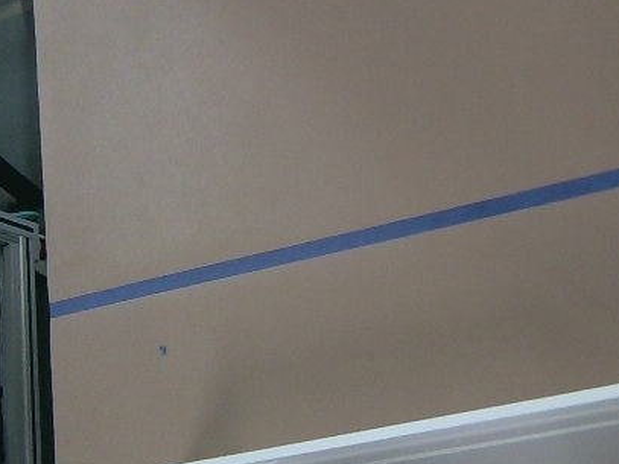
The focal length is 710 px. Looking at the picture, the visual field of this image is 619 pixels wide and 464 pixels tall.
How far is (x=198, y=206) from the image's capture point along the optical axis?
17.50 inches

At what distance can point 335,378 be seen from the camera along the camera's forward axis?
393 mm

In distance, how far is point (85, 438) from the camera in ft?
1.418

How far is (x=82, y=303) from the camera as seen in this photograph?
454 mm

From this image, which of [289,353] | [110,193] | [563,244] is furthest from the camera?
[110,193]

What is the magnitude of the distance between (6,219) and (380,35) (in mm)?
1100

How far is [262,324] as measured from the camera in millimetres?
414

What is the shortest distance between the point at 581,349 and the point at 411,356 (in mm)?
88

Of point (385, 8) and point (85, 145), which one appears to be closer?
point (385, 8)

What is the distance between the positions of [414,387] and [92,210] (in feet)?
0.782

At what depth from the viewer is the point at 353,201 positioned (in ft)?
1.356

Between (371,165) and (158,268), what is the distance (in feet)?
0.482

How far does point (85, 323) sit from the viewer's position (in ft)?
1.477

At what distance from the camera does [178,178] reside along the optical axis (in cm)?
45.3

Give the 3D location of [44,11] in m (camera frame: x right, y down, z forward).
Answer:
(-0.192, -0.160, 0.518)

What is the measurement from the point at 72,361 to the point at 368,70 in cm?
25.8

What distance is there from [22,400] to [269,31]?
106.2 centimetres

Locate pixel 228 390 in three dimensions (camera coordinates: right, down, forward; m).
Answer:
(-0.047, 0.092, 0.411)

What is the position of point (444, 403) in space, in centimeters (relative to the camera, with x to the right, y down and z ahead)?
(7.1, 9.1, 37.2)

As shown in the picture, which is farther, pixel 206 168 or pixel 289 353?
pixel 206 168

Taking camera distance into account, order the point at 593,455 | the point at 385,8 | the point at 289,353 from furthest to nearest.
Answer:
the point at 385,8, the point at 289,353, the point at 593,455

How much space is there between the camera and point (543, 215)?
378mm

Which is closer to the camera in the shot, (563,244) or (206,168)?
(563,244)
